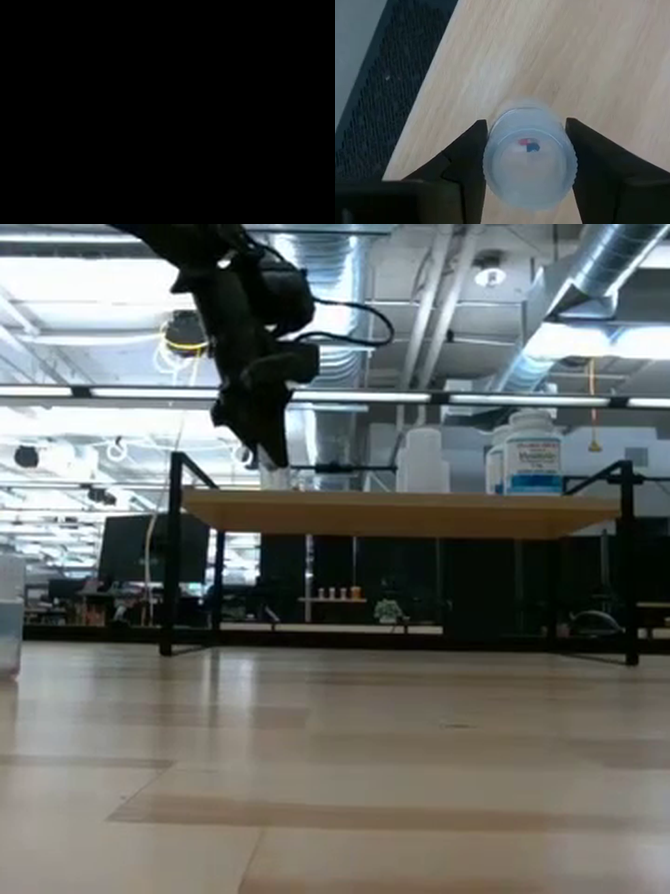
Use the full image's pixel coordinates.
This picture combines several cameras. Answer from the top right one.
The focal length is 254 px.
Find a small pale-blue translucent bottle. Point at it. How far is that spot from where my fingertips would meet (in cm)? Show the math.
Where the fingertips would meet: pixel (523, 132), depth ≈ 11.0 cm
Small pale-blue translucent bottle: pixel (528, 162), depth ≈ 8.2 cm
Ahead = object depth - fingertip depth = 8.2 - 11.0 = -2.8 cm
Right of the fingertips ≈ -0.1 cm
Down from the fingertips ≈ 0.5 cm
Straight-line distance = √(ahead² + right² + down²) = √((-2.8)² + (-0.1)² + 0.5²) = 2.8 cm
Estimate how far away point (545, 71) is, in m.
0.153
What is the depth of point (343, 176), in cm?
59.7
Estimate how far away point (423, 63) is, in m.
0.588
